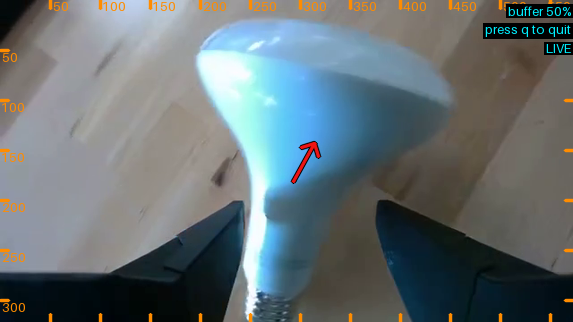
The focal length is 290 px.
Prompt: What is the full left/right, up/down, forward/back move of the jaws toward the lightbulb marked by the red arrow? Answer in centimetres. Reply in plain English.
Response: Roughly 0.3 cm to the left, 3.2 cm up and 1.6 cm back.

